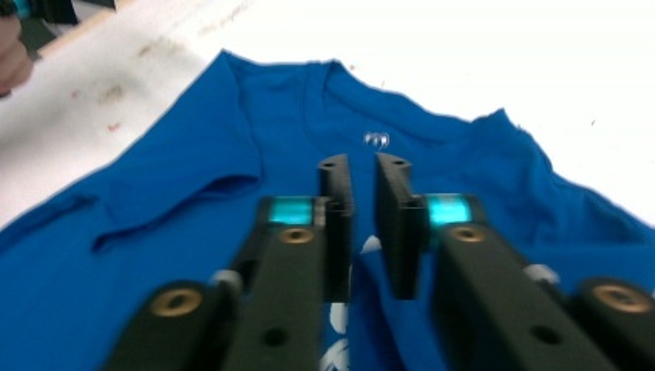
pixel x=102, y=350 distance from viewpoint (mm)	169
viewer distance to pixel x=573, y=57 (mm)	207
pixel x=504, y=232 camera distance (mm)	152
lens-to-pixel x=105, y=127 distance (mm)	288
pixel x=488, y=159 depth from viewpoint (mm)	170
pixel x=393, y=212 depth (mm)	88
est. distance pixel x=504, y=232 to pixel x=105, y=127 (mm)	312
